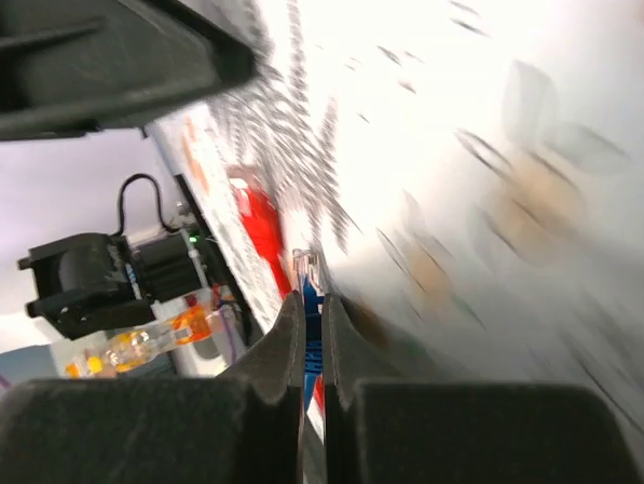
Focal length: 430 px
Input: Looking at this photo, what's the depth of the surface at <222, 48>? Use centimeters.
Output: Roughly 13.8 centimeters.
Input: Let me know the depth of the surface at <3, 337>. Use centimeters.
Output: Roughly 34.6 centimeters.
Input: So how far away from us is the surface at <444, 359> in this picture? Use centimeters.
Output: Roughly 10.1 centimeters.
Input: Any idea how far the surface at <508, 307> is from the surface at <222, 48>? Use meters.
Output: Roughly 0.118 meters.
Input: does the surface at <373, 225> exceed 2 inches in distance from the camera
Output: Yep.
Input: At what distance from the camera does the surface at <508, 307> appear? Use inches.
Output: Roughly 3.0 inches.
